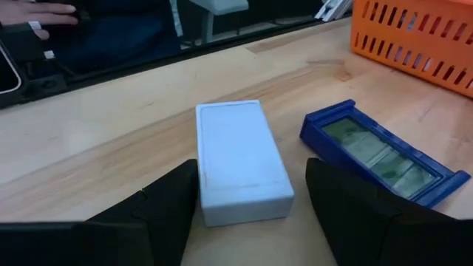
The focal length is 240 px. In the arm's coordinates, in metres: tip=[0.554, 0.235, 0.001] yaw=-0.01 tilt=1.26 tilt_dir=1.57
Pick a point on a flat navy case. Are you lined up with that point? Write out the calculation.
Flat navy case: pixel (380, 151)
Where the gripper would land if lowered vertically: (258, 173)
Offset right in the image ≈ 0.055 m
Offset up in the image ≈ 0.006 m
Image right, in the arm's axes = (cos(yaw), sin(yaw)) = (cos(-0.01), sin(-0.01)) = (1.000, -0.010)
Image up, in the arm's axes = (-sin(yaw), cos(yaw)) = (0.010, 1.000)
Move = offset right × image right + offset up × image up = 0.055 × (1.000, -0.010) + 0.006 × (0.010, 1.000) = (0.055, 0.005) m
New position = tip + move = (0.554, 0.235) + (0.055, 0.005) = (0.609, 0.240) m
Distance to move = √(0.055² + 0.005²) = 0.055 m
Lined up (within 0.02 m)? 0.055 ≥ 0.02, so no
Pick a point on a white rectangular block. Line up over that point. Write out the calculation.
White rectangular block: pixel (240, 162)
Where the gripper would land if lowered vertically: (258, 173)
Offset right in the image ≈ -0.008 m
Offset up in the image ≈ -0.005 m (as if seen from straight overhead; perspective puts the point's pixel above the landing spot)
Image right, in the arm's axes = (cos(yaw), sin(yaw)) = (cos(-0.01), sin(-0.01)) = (1.000, -0.010)
Image up, in the arm's axes = (-sin(yaw), cos(yaw)) = (0.010, 1.000)
Move = offset right × image right + offset up × image up = -0.008 × (1.000, -0.010) + (-0.005) × (0.010, 1.000) = (-0.008, -0.005) m
New position = tip + move = (0.554, 0.235) + (-0.008, -0.005) = (0.546, 0.230) m
Distance to move = √((-0.008)² + (-0.005)²) = 0.009 m
Already lined up (within 0.02 m)? 0.009 < 0.02, so yes
